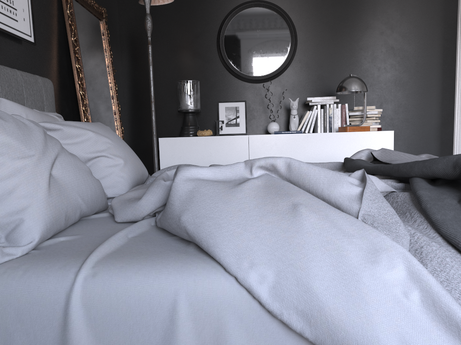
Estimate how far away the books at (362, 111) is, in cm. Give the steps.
Endpoints: (349, 112), (382, 111)
True span ≈ 36.9 cm
Span in pixels = √((382 - 349)² + (112 - 111)²) = 33 px
Focal length ≈ 400 px
Distance = focal length × true span / span in pixels = 400 × 36.9 / 33 = 447.3 cm
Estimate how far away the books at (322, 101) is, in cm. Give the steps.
Endpoints: (305, 101), (338, 99)
True span ≈ 36.8 cm
Span in pixels = √((338 - 305)² + (101 - 99)²) = 33 px
Distance = focal length × true span / span in pixels = 400 × 36.8 / 33 = 446.1 cm
